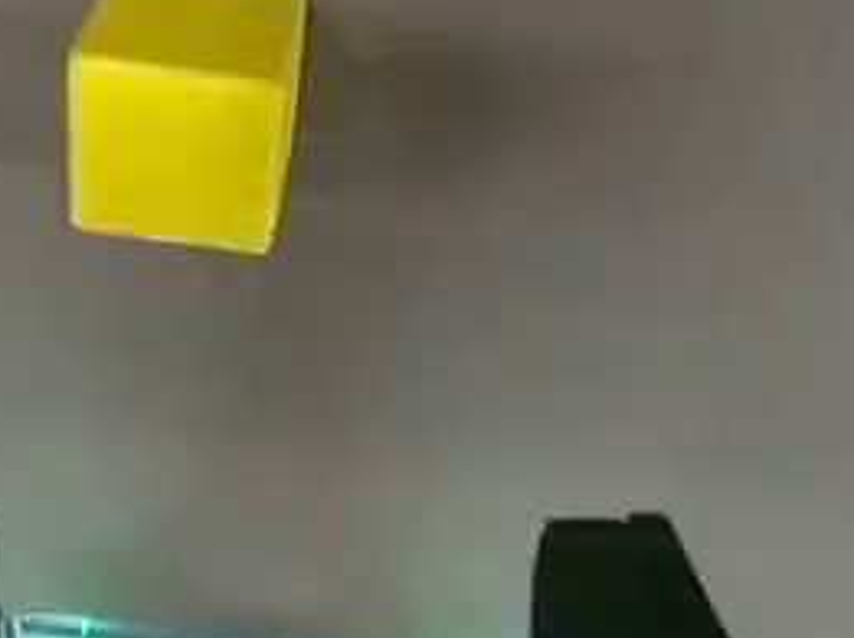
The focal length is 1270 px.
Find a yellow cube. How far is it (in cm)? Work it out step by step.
Pixel: (188, 57)
Endpoints: (71, 94), (292, 122)
Apparent span = sqrt((292 - 71)^2 + (122 - 94)^2) = 223 px
Actual span ≈ 5.0 cm
Distance = focal length * actual span / apparent span = 1270 * 5.0 / 223 = 28.5 cm
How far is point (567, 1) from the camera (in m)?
0.318
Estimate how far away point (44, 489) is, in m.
0.428
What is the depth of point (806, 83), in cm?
32.5
